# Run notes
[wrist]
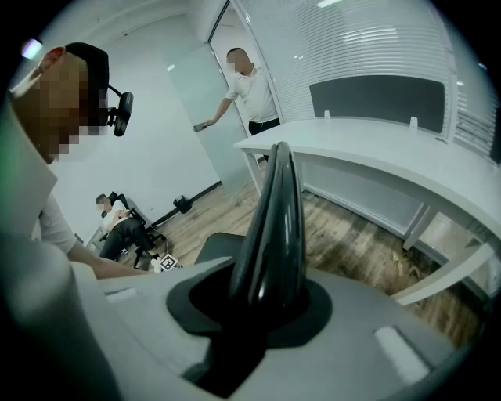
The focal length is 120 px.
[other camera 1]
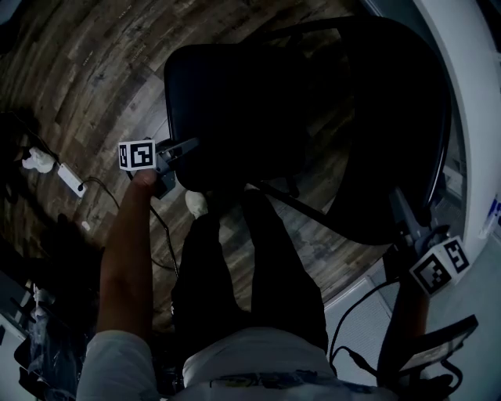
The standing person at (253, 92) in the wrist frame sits 0.88 metres from the camera.
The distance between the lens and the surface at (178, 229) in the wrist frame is 1.54 metres.
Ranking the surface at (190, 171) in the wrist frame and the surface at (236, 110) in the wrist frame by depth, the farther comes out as the surface at (190, 171) in the wrist frame.
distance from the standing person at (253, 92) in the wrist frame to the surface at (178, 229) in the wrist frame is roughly 1.91 metres
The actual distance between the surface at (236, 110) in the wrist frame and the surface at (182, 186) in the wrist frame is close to 1.46 metres.
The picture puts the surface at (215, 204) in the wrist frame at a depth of 1.70 metres.
